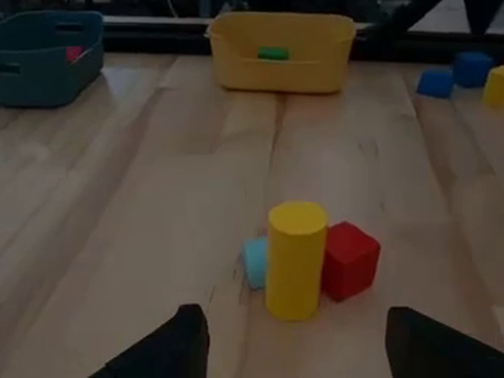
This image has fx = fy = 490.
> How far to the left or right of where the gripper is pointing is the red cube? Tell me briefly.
Roughly 36 mm to the right.
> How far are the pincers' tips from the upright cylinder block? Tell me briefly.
About 125 mm.
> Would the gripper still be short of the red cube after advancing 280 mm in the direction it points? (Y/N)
N
